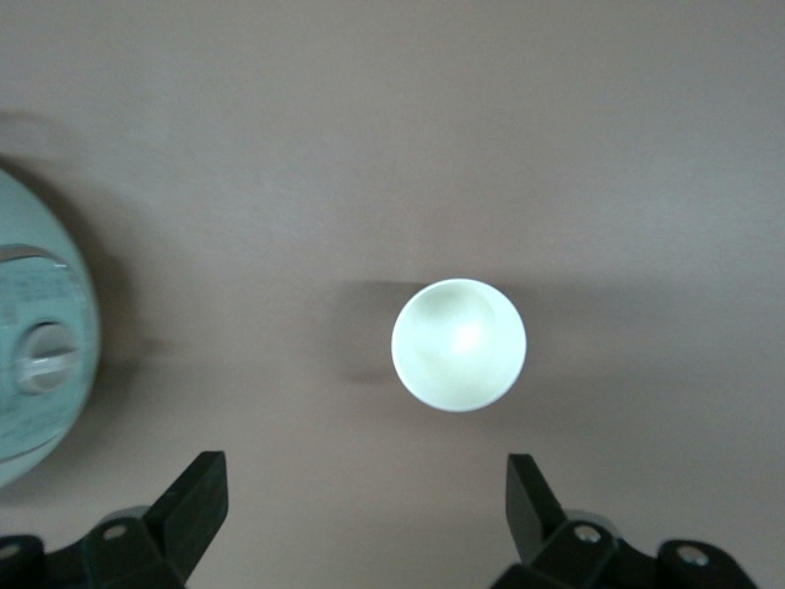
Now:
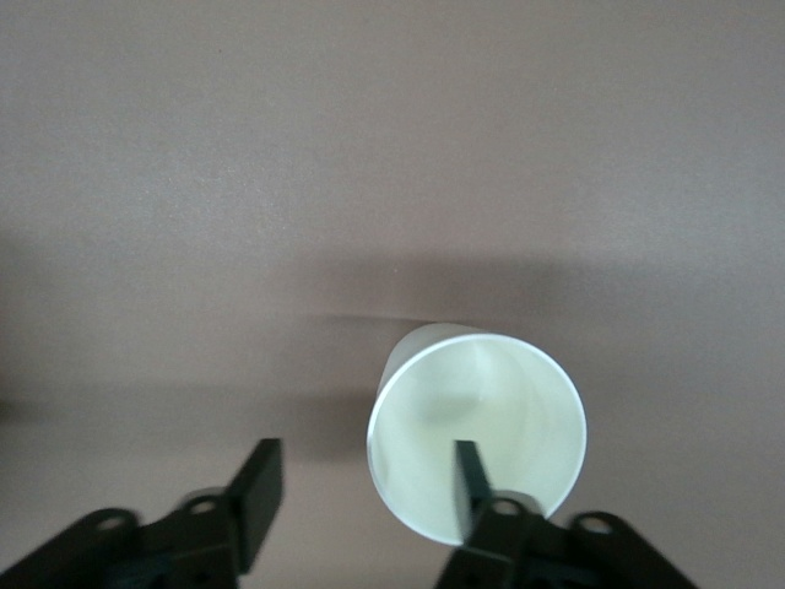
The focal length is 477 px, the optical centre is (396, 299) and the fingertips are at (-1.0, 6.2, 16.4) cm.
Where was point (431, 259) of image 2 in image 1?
[436, 241]
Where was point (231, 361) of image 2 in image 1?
[301, 313]
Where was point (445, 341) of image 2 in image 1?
[440, 282]
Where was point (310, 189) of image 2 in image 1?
[353, 196]
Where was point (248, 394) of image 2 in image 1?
[312, 336]
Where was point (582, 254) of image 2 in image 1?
[542, 236]
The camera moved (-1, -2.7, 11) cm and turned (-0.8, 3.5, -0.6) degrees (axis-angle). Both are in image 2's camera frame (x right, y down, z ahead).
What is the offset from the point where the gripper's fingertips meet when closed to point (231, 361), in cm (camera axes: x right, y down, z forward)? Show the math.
Match in image 1: (301, 313)
Lens distortion: small
With the camera's turn undone = (301, 313) rotated by (0.8, -3.5, 0.6) degrees = (270, 305)
Shift in y = 305 - 361 = -56 px
Pixels from centre = 305 - 299 = 6 px
Depth = (focal length · move down - pixels from centre · move ahead) / shift = (477 · (-2.7) - 6 · 11) / (-56) = (-1287.9 - 66) / (-56) = -1353.9 / (-56) = 24.2 cm
Right of the camera = (x - centre x) · depth / focal length = (231 - 396) · 24.2 / 477 = -8.4 cm
Down from the camera = (y - centre y) · depth / focal length = (361 - 299) · 24.2 / 477 = 3.1 cm
From the fingertips = (right, down, depth) - fingertips = (-8.4, 3.1, 24.2) - (-1.0, 6.2, 16.4) = (-7.4, -3.1, 7.8) cm
Between the fingers? no
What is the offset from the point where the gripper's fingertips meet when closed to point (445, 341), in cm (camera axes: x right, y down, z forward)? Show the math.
Match in image 1: (440, 282)
Lens distortion: small
With the camera's turn undone = (440, 282) rotated by (0.8, -3.5, 0.6) degrees = (411, 276)
Shift in y = 276 - 341 = -65 px
Pixels from centre = 276 - 299 = -23 px
Depth = (focal length · move down - pixels from centre · move ahead) / shift = (477 · (-2.7) - (-23) · 11) / (-65) = (-1287.9 - (-253)) / (-65) = -1034.9 / (-65) = 15.9 cm
Right of the camera = (x - centre x) · depth / focal length = (445 - 396) · 15.9 / 477 = 1.6 cm
Down from the camera = (y - centre y) · depth / focal length = (341 - 299) · 15.9 / 477 = 1.4 cm
From the fingertips = (right, down, depth) - fingertips = (1.6, 1.4, 15.9) - (-1.0, 6.2, 16.4) = (2.6, -4.8, -0.5) cm
Between the fingers? no
